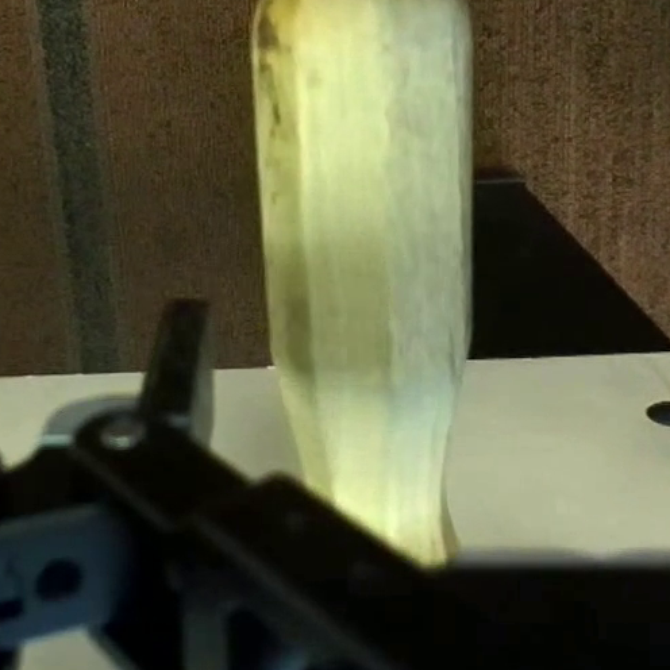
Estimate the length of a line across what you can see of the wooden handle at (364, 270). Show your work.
Physical size ~ 3.5 cm
Edges: (264, 270), (472, 270)
Size in pixels = 472 - 264 = 208 px
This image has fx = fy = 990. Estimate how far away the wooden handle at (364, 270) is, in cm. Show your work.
Depth = focal length * physical size / size in pixels = 990 * 3.5 / 208 = 16.7 cm
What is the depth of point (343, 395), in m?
0.166
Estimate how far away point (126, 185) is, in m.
1.033
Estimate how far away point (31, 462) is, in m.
0.118
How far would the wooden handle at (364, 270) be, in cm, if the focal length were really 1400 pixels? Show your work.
Depth = focal length * physical size / size in pixels = 1400 * 3.5 / 208 = 23.6 cm
